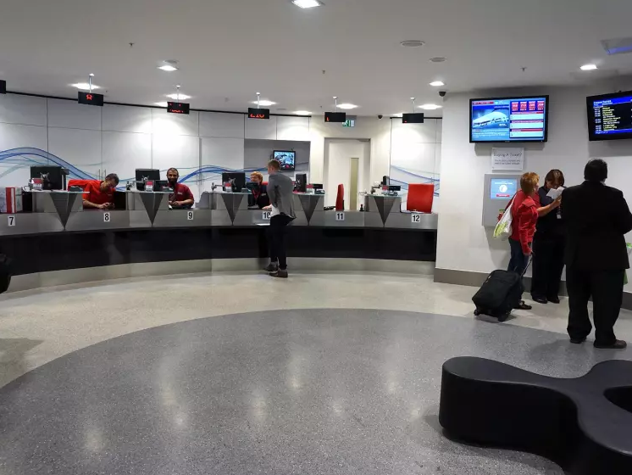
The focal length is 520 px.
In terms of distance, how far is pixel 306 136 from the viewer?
12293 mm

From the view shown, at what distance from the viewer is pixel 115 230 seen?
24.2 ft

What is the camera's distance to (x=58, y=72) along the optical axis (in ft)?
26.0

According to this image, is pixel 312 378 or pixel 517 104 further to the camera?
pixel 517 104

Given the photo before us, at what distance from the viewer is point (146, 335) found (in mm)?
4745

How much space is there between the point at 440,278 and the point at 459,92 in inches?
110

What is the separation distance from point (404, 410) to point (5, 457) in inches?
87.8

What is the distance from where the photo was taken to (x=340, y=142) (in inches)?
495

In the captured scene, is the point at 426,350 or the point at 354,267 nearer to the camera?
the point at 426,350

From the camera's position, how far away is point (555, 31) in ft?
16.3

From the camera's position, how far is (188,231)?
805 cm

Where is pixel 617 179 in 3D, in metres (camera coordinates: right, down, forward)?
(3.79, -0.73, 6.57)

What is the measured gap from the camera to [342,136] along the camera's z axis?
1226 centimetres

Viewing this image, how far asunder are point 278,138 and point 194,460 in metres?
10.1

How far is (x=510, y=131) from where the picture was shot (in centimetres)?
728

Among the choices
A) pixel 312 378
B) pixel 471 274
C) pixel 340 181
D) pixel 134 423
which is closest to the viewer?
pixel 134 423

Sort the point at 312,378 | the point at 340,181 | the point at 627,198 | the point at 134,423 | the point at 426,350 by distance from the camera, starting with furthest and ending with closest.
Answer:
the point at 340,181 → the point at 627,198 → the point at 426,350 → the point at 312,378 → the point at 134,423

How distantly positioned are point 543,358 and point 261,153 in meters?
9.19

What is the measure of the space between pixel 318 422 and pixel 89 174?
30.9ft

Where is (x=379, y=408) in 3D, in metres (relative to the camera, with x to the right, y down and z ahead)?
(0.40, 1.08, 3.31)

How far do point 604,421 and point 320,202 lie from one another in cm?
648

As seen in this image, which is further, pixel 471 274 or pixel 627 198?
pixel 471 274

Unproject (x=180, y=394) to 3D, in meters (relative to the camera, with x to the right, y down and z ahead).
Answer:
(-0.89, 1.04, 3.45)
